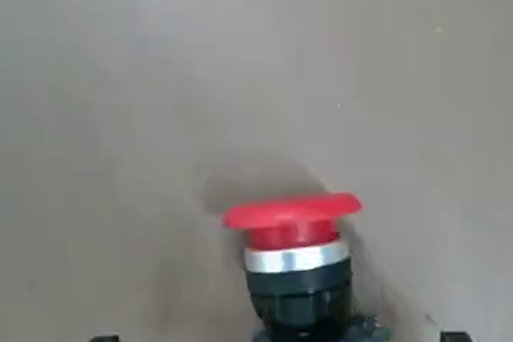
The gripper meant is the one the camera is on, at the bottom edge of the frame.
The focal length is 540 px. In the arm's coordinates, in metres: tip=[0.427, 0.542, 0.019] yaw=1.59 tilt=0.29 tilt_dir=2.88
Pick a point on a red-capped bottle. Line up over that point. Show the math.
Red-capped bottle: pixel (297, 288)
Spot straight below the gripper: (285, 338)
Gap right in the picture ≈ 0.002 m
Gap up in the picture ≈ 0.016 m
Picture right, in the arm's axes = (cos(yaw), sin(yaw)) = (cos(1.59), sin(1.59)) = (-0.019, 1.000)
Picture up, in the arm's axes = (-sin(yaw), cos(yaw)) = (-1.000, -0.019)
Move = gap right × picture right + gap up × picture up = 0.002 × (-0.019, 1.000) + 0.016 × (-1.000, -0.019) = (-0.016, 0.002) m
Target = tip + move = (0.427, 0.542) + (-0.016, 0.002) = (0.411, 0.544) m
Length of the move = √((-0.016)² + 0.002²) = 0.016 m
Lined up to begin with (within 0.02 m)? 0.016 < 0.02, so yes
